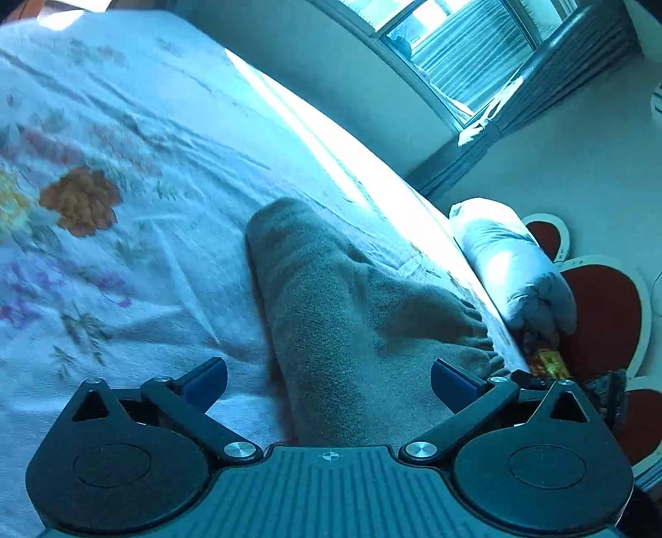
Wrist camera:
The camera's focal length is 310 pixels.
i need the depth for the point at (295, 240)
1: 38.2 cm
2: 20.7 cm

2

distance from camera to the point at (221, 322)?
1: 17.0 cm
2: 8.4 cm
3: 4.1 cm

1

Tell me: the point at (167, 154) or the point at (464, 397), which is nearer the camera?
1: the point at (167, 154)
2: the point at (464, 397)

2

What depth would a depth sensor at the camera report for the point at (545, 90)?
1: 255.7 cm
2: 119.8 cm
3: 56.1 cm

2

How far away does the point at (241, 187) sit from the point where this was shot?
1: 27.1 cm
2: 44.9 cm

1

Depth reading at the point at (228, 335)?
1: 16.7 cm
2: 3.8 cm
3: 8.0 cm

1

